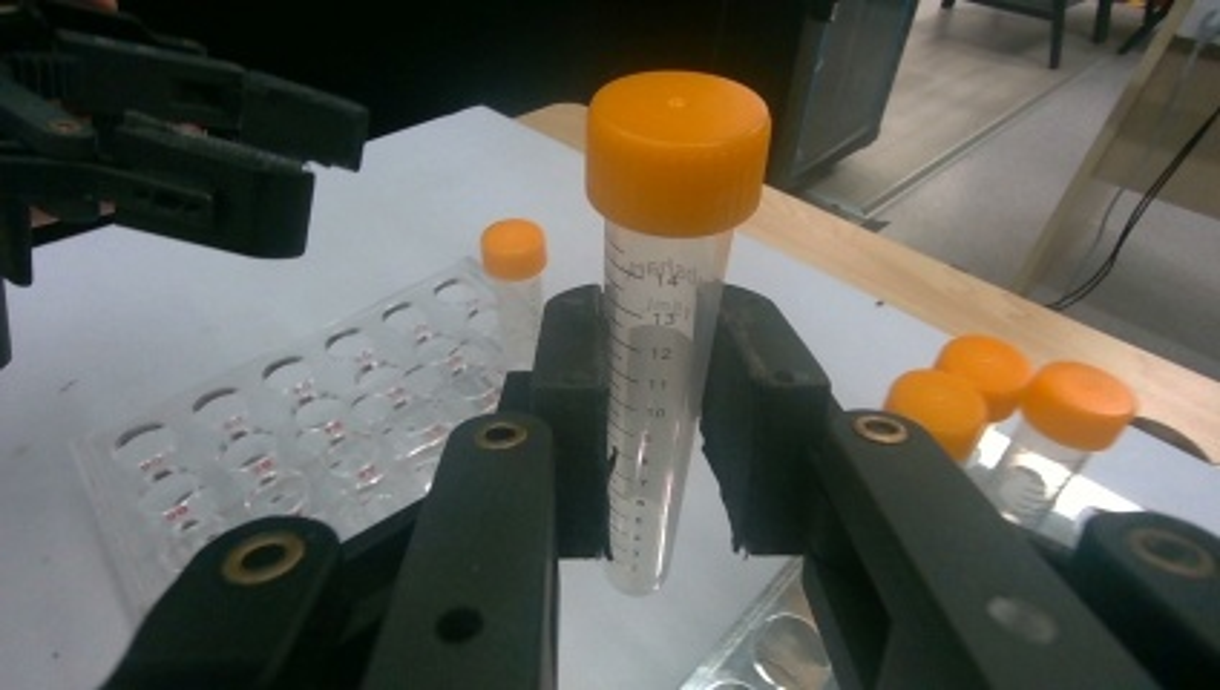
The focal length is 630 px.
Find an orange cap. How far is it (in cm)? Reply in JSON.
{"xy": [680, 122], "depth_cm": 5.9}
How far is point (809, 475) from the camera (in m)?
0.08
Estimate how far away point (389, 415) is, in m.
0.21
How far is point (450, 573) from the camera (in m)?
0.05
